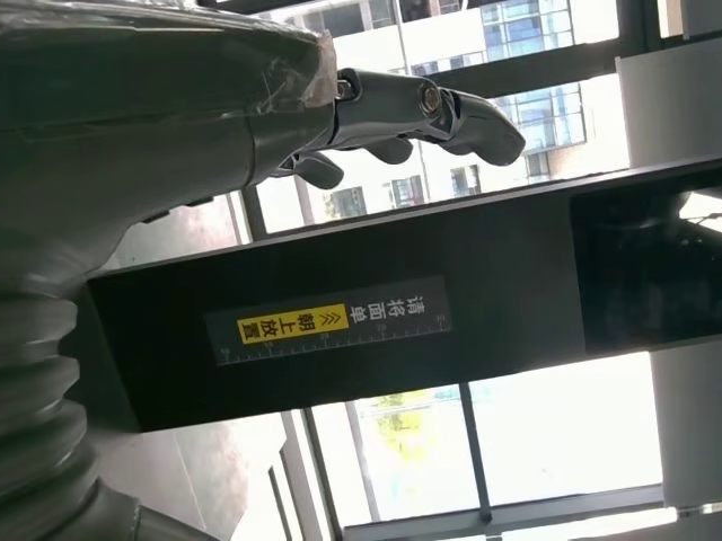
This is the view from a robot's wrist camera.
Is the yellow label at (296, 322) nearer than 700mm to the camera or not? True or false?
True
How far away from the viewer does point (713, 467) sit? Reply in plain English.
It's 1793mm away.
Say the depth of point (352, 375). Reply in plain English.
The depth is 367mm.
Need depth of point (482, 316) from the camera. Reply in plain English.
Around 345mm.
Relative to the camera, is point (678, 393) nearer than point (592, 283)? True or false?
False
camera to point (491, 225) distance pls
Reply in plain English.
Maybe 332mm.
